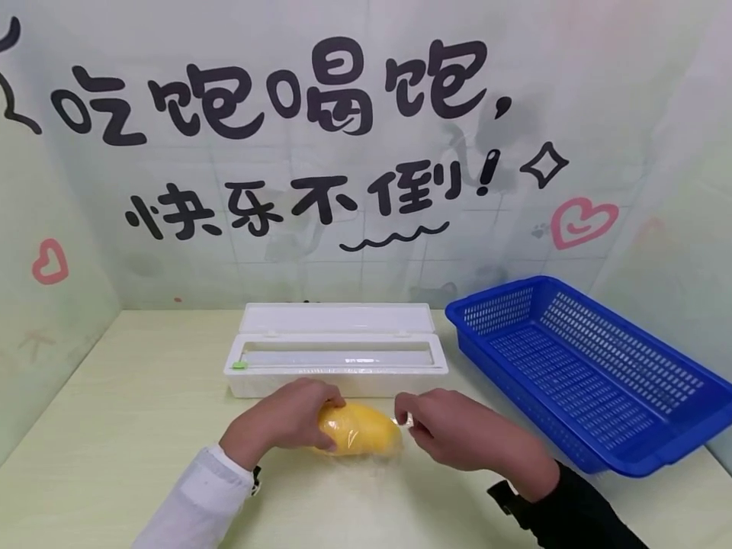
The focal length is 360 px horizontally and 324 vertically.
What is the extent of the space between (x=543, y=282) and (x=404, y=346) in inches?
12.74

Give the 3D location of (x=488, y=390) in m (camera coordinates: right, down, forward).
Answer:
(0.202, 0.214, 0.619)

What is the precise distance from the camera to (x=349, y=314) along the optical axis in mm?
650

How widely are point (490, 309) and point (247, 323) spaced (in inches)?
17.61

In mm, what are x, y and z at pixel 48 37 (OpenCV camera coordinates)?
(-400, -330, 438)

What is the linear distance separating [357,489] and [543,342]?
1.509 ft

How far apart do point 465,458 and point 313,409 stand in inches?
7.03

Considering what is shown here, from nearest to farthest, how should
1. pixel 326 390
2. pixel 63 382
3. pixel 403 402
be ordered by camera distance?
pixel 403 402
pixel 326 390
pixel 63 382

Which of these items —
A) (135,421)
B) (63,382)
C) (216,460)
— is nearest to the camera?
(216,460)

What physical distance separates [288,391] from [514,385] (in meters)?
0.395

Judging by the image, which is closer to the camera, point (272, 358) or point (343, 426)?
point (343, 426)

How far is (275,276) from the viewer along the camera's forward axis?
71.6 cm

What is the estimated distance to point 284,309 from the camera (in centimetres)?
65.1

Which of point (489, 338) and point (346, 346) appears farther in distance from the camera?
point (489, 338)

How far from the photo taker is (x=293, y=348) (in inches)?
23.68

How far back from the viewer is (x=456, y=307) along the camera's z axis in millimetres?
640

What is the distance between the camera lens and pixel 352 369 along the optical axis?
565 millimetres

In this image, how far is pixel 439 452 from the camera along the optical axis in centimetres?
38.2

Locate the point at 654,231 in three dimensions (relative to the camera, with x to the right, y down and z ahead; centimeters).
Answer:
(50.2, -8.3, 66.0)

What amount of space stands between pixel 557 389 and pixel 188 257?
2.295 ft

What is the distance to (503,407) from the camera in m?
0.594

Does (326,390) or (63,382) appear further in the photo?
(63,382)

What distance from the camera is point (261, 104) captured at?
51.2 centimetres
